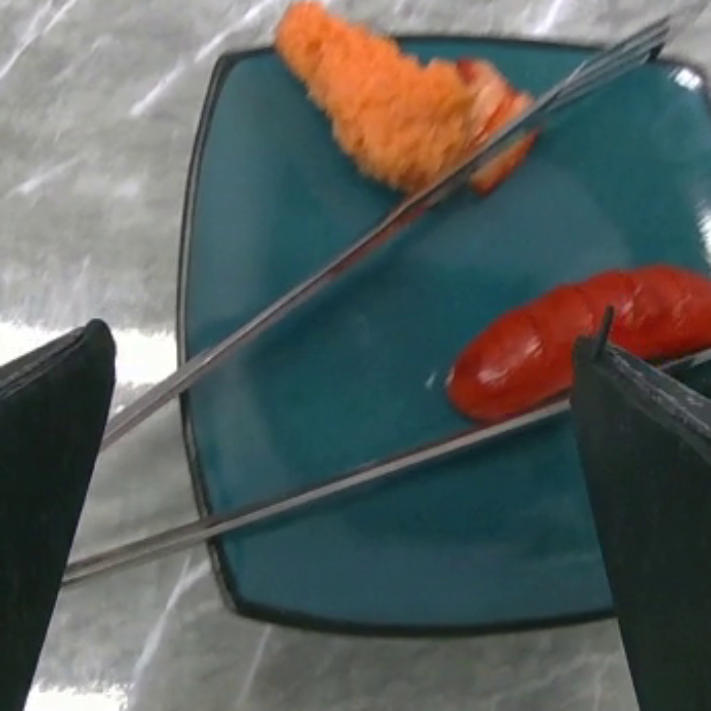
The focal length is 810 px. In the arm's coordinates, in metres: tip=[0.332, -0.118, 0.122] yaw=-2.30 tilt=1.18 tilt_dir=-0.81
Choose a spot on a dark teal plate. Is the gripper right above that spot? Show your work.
Dark teal plate: at (335, 537)
Where the gripper would land: (295, 403)
Offset right in the image ≈ 0.013 m
Offset up in the image ≈ -0.037 m
Image right, in the arm's axes = (cos(yaw), sin(yaw)) = (cos(-2.30), sin(-2.30)) = (-0.666, -0.746)
Image up, in the arm's axes = (-sin(yaw), cos(yaw)) = (0.746, -0.666)
Move = offset right * image right + offset up * image up = 0.013 * (-0.666, -0.746) + (-0.037) * (0.746, -0.666) = (-0.036, 0.015) m
Target = tip + move = (0.332, -0.118) + (-0.036, 0.015) = (0.296, -0.103) m
Distance to move = sqrt((-0.036)^2 + 0.015^2) = 0.039 m
Lined up (within 0.02 m)? 0.039 >= 0.02, so no
